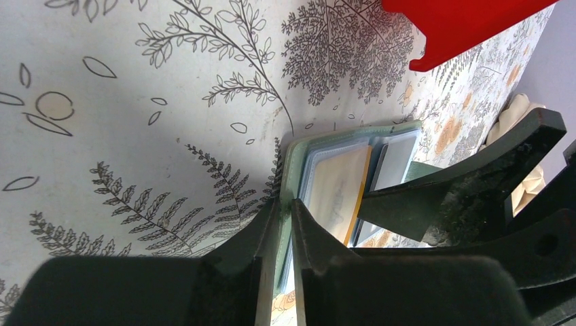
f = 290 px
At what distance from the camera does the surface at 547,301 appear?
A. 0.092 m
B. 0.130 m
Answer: A
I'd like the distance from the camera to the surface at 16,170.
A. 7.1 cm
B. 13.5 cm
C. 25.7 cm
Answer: A
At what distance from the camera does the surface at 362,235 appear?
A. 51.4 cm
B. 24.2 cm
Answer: B
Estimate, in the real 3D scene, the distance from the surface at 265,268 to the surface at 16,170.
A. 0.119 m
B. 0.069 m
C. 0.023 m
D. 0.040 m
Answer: B
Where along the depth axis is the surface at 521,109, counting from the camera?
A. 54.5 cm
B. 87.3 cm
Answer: A
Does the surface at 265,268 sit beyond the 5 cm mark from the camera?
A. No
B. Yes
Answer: B
